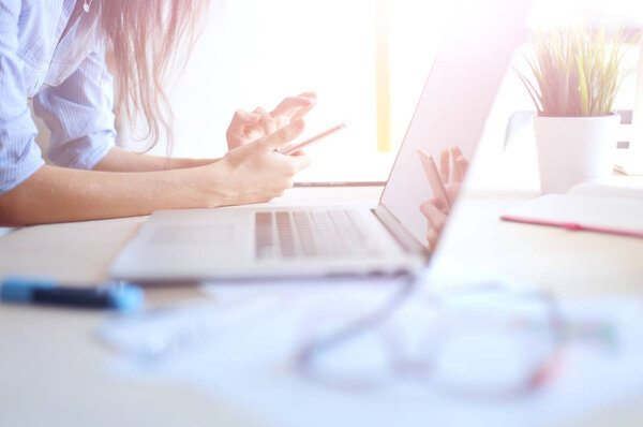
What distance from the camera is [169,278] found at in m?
0.43

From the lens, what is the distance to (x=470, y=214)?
2.34 ft

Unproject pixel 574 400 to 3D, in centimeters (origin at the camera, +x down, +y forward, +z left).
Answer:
(9, 26, -12)

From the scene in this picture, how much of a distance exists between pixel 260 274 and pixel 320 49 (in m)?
1.33

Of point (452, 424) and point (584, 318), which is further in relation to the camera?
point (584, 318)

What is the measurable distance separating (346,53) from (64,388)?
148 centimetres

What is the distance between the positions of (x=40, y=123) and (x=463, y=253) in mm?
1322

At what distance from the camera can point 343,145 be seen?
1.72 meters

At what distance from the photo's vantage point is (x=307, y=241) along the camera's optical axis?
1.71ft

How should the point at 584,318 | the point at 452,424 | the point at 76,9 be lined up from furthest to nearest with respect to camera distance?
the point at 76,9 → the point at 584,318 → the point at 452,424

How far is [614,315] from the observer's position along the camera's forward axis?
357mm

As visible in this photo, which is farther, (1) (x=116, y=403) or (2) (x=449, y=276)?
(2) (x=449, y=276)

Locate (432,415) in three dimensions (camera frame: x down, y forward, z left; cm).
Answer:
(9, 26, -5)

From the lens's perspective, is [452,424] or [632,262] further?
[632,262]

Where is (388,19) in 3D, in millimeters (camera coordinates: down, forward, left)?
(-573, 1644, -198)

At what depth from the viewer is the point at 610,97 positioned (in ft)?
2.68

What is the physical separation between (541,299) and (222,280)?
0.76ft

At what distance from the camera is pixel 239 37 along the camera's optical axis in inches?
64.6

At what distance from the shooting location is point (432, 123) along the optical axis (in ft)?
2.13

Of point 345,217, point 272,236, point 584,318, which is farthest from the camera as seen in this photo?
point 345,217

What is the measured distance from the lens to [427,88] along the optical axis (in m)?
0.76

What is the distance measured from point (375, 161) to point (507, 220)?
61 centimetres

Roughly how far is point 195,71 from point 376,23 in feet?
1.83
